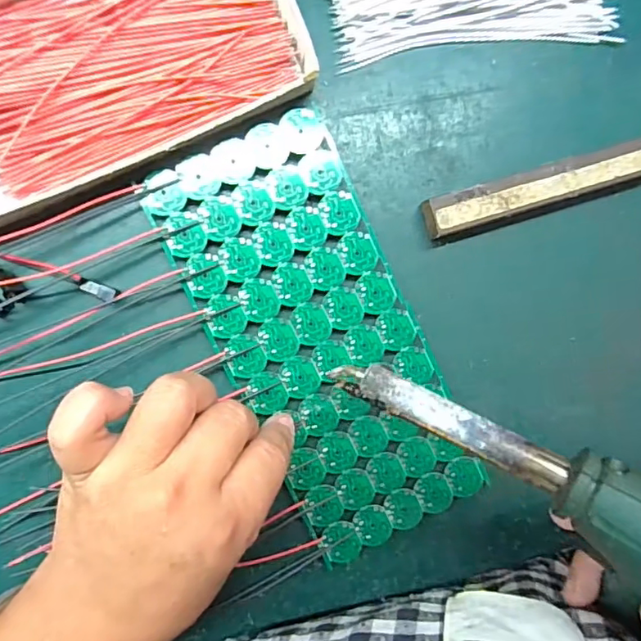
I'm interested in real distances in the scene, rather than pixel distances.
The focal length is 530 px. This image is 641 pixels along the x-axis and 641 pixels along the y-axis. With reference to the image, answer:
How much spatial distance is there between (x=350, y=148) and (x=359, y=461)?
16.3 cm

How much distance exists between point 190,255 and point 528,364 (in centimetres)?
19.3

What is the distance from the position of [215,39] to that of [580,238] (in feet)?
0.707

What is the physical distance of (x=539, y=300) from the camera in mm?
298

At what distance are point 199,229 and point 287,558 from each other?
178 mm

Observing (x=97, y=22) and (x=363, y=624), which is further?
(x=97, y=22)

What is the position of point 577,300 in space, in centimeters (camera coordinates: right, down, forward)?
(14.4, -1.1, 29.9)

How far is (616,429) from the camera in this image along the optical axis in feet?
0.998

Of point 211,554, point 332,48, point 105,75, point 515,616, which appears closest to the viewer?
point 211,554

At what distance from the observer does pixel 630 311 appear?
303mm

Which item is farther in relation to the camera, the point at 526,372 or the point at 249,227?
the point at 526,372

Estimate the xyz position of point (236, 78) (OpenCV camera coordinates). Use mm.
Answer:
(-40, -115, 261)

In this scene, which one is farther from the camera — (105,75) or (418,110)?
(418,110)

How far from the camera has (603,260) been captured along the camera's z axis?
299mm

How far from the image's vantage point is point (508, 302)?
0.974 feet

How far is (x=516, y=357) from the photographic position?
0.983 ft

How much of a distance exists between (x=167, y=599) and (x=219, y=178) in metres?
0.188

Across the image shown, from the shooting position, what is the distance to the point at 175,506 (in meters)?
0.192

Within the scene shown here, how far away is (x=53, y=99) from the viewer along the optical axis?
0.246 m

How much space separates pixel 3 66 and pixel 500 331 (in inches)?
10.80

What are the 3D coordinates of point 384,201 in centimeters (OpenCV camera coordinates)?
(3.4, -6.2, 28.5)

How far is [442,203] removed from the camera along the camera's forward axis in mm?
274

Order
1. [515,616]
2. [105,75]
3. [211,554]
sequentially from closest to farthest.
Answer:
[211,554] < [515,616] < [105,75]
